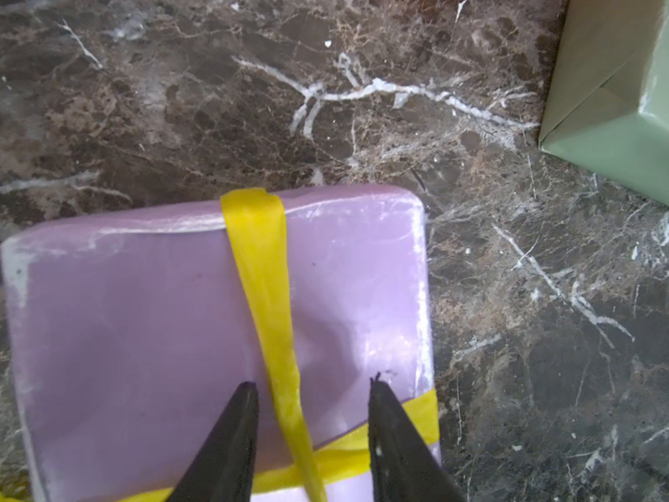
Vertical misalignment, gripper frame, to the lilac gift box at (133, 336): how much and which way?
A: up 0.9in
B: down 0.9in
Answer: A
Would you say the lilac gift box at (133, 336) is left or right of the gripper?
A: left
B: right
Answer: A
